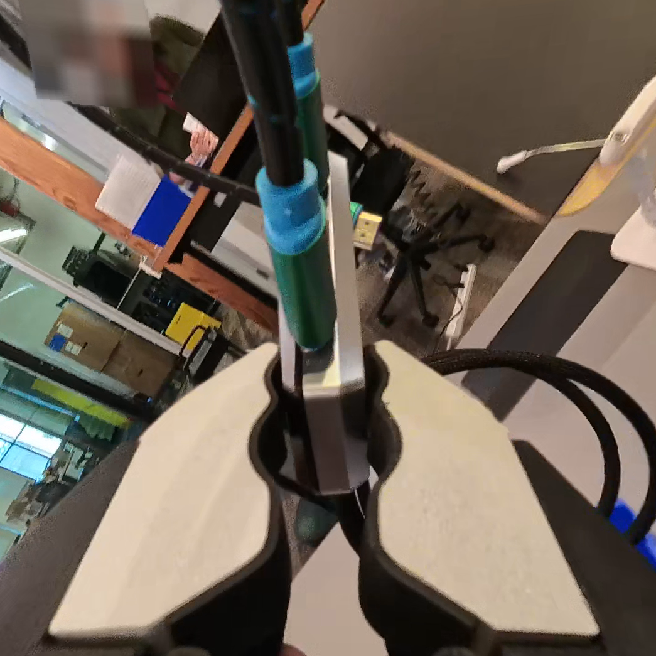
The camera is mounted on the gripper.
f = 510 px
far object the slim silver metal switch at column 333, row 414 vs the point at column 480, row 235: the point at column 480, row 235
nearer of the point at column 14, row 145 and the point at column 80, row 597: the point at column 80, row 597
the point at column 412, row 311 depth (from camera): 2.45 m
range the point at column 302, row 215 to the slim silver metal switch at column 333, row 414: 0.04 m
